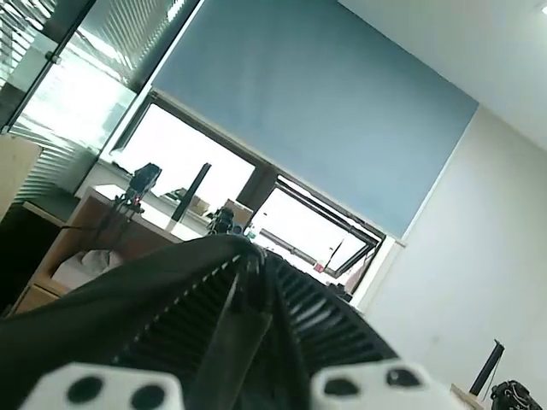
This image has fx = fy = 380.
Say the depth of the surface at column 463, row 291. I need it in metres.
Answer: About 3.016 metres
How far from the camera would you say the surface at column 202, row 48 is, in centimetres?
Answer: About 267.8 centimetres
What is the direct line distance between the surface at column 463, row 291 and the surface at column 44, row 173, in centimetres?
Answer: About 304.5 centimetres
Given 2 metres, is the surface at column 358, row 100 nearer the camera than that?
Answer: No
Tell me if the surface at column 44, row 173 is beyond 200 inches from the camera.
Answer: No
